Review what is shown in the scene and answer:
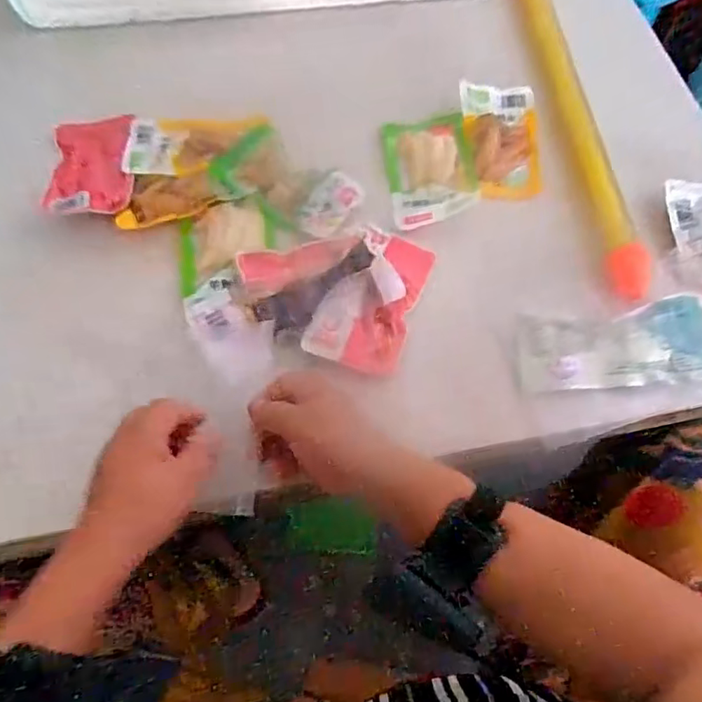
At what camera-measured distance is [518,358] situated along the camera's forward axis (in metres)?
0.44

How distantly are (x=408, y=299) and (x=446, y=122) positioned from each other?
21.5 centimetres

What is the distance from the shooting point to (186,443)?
1.168 ft

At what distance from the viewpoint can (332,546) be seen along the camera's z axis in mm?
338

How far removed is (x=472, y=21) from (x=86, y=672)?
752 millimetres

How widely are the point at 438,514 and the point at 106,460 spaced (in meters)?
0.20

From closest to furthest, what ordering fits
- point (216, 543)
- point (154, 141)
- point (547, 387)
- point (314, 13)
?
point (216, 543) → point (547, 387) → point (154, 141) → point (314, 13)

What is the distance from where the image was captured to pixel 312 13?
73.4 cm

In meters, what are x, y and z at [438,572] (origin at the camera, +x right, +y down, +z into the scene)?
(0.053, 0.133, 0.318)

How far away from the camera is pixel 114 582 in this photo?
11.97 inches

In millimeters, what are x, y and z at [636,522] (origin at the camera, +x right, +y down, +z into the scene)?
(222, 134, 402)

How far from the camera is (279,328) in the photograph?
0.46 m

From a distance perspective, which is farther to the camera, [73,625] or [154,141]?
[154,141]

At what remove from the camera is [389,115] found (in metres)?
0.76

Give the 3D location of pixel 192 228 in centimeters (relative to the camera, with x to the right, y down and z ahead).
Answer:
(-13.7, -10.4, 51.3)

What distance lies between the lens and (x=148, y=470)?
13.10 inches

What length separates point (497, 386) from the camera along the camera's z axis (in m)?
0.44

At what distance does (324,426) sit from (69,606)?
6.86 inches

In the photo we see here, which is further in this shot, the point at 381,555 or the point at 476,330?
the point at 476,330

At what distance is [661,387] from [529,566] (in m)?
0.21

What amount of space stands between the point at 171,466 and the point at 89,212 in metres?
0.29

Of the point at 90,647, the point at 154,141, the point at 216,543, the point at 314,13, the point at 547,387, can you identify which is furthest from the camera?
the point at 314,13
